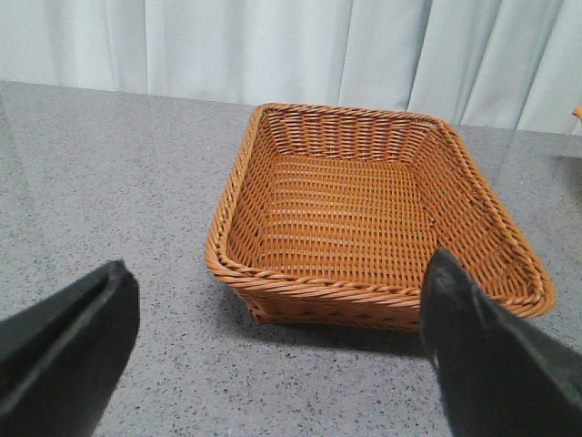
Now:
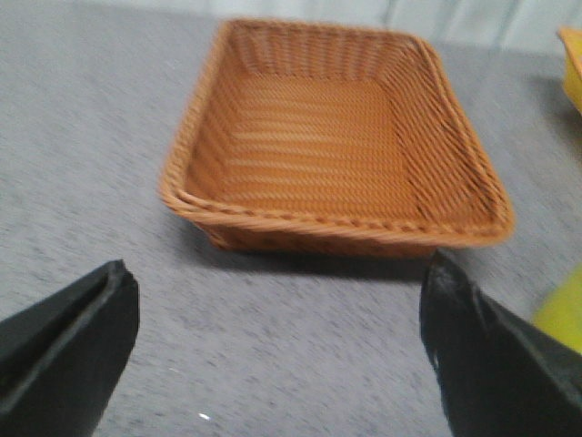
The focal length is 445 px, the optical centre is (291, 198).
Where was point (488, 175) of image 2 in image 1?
[522, 247]
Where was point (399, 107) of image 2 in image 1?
[426, 184]
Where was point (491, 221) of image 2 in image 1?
[529, 292]
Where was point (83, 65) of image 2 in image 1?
[129, 148]
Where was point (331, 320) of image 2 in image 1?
[374, 396]
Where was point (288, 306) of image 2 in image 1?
[330, 380]
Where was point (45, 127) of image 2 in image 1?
[93, 205]
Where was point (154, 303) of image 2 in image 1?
[196, 375]
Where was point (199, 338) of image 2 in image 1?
[241, 412]
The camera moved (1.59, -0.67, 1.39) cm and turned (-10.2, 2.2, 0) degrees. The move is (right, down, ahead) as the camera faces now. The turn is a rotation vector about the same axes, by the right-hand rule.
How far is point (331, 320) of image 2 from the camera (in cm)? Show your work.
Same point in image 1: (374, 396)
Lens distortion: small
With the camera's turn undone = (374, 396) rotated by (10.2, -2.2, 0) degrees = (352, 306)
Shift in x = 352 - 331 = 21 px
Pixels from centre = 352 - 291 = 61 px
Depth = (focal length · move right - pixels from centre · move ahead) / shift = (445 · 1.59 - 61 · 1.39) / 21 = (707.55 - 84.79) / 21 = 622.76 / 21 = 29.7 cm
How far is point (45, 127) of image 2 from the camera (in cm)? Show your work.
Same point in image 1: (93, 205)
Lens distortion: small
With the camera's turn undone = (93, 205) rotated by (10.2, -2.2, 0) degrees = (69, 125)
Shift in x = 69 - 45 = 24 px
Pixels from centre = 69 - 291 = -222 px
Depth = (focal length · move right - pixels from centre · move ahead) / shift = (445 · 1.59 - (-222) · 1.39) / 24 = (707.55 - (-308.58)) / 24 = 1016.13 / 24 = 42.3 cm
